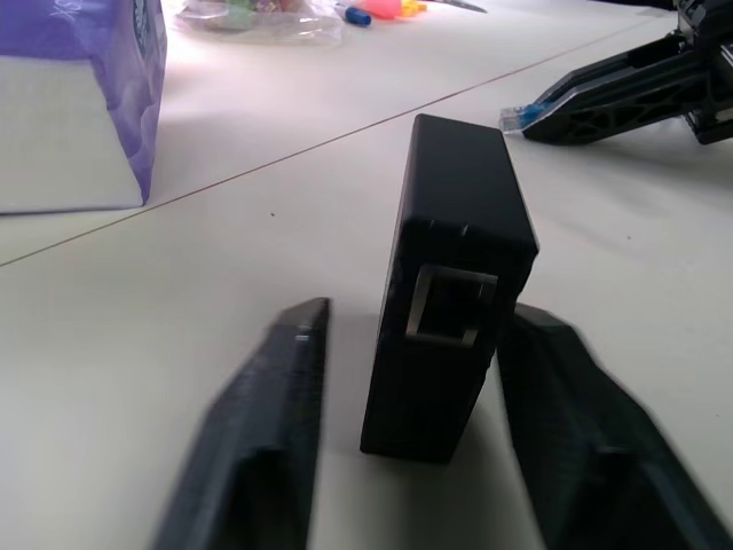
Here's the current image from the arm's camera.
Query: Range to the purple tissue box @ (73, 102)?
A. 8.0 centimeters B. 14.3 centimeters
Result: B
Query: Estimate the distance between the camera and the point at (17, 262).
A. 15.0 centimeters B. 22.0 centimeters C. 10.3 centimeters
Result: A
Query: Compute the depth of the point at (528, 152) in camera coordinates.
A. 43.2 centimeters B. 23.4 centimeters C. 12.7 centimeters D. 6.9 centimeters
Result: B
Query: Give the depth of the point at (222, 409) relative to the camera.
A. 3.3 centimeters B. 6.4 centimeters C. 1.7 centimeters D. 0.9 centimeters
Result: B
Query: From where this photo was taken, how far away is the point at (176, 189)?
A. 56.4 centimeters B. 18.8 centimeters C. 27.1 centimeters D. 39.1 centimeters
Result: B
